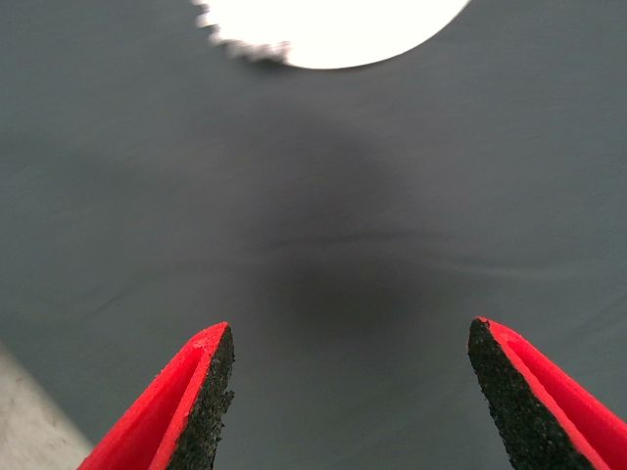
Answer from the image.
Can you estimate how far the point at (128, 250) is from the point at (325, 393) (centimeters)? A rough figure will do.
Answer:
~15 centimetres
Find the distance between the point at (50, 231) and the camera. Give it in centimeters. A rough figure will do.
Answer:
Its depth is about 21 centimetres.
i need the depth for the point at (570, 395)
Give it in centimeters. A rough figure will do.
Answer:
Around 7 centimetres.
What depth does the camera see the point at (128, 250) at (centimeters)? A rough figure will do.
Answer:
Close to 21 centimetres.
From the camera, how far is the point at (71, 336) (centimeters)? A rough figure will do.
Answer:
It's roughly 24 centimetres from the lens.
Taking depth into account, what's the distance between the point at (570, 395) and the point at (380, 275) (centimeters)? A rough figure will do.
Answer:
About 15 centimetres.
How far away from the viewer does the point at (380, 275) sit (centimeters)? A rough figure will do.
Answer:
Estimated at 22 centimetres.
